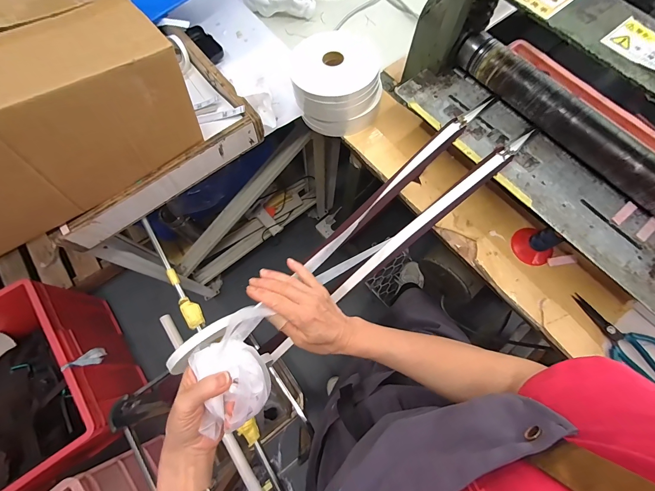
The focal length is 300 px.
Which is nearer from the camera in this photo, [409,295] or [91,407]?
[409,295]

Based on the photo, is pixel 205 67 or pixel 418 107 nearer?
pixel 418 107

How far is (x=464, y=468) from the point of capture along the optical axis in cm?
21.0

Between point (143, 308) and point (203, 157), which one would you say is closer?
point (203, 157)

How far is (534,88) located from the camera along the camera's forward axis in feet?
1.559

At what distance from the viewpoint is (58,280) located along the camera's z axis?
1.174 meters

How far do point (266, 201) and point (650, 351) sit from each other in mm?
1044

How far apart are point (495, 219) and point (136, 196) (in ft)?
2.098

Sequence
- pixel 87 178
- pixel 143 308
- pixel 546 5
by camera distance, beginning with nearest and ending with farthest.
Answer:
pixel 546 5 < pixel 87 178 < pixel 143 308

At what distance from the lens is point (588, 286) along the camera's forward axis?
0.515 m

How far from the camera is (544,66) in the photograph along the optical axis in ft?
3.720

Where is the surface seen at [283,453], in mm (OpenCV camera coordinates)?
(-166, 786, 1136)

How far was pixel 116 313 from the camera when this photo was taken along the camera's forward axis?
4.188ft

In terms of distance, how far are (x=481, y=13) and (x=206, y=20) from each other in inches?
24.23

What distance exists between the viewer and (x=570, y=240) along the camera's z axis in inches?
17.69

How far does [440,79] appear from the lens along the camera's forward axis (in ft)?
1.809

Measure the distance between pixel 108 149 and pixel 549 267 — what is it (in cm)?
73.4

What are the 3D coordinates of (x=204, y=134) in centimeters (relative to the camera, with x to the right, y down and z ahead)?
(-22.9, -20.7, 55.8)

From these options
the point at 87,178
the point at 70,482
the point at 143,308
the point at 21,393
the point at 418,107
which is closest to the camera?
the point at 87,178

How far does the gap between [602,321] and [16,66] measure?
902 mm

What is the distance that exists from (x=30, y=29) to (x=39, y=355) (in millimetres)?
1130

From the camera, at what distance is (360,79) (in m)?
0.539

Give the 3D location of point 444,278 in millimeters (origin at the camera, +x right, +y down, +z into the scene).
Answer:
(263, 74, 677)
